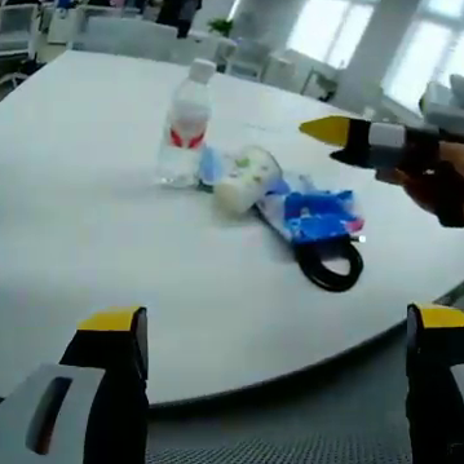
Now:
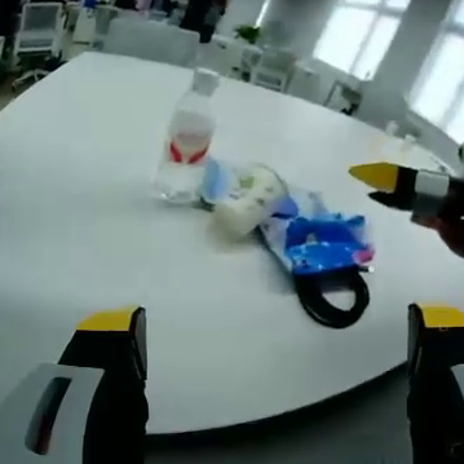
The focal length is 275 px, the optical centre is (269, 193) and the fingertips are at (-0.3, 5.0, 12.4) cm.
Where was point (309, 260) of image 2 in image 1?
[306, 230]
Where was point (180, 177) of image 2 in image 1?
[180, 162]
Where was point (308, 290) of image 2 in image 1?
[307, 257]
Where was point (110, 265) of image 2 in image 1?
[117, 248]
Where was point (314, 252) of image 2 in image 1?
[309, 224]
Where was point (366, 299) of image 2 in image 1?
[360, 266]
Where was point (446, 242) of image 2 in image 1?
[413, 198]
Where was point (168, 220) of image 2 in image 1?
[169, 203]
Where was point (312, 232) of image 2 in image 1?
[305, 205]
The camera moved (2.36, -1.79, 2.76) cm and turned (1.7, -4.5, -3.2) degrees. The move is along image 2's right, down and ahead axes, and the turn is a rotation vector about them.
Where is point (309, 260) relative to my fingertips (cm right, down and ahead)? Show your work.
Same point in image 1: (306, 230)
Lens distortion: too large to triangulate
Estimated depth ≈ 31.7 cm
Right of the camera ≈ 4.8 cm
Down from the camera ≈ 7.9 cm
Offset = (right, down, depth) - fingertips = (4.8, 7.9, 31.7) - (-0.3, 5.0, 12.4) = (5.1, 2.9, 19.3) cm
Would closing now pinch that exact spot? no
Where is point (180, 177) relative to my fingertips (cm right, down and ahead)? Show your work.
Same point in image 1: (180, 162)
Lens distortion: small
Corrected for the turn = (180, 162) rotated by (-1.7, 4.5, 3.2) degrees = (205, 167)
Shift in x = 205 - 180 = 25 px
Pixels from centre = 205 - 269 = -64 px
Depth = (focal length * move right - pixels from centre * move ahead) / shift = (275 * 2.36 - (-64) * 2.76) / 25 = (649 - (-176.64)) / 25 = 825.64 / 25 = 33.0 cm
Right of the camera ≈ -11.1 cm
Down from the camera ≈ -2.0 cm
Offset = (right, down, depth) - fingertips = (-11.1, -2.0, 33.0) - (-0.3, 5.0, 12.4) = (-10.8, -7.0, 20.6) cm
Would closing now pinch that exact spot? no
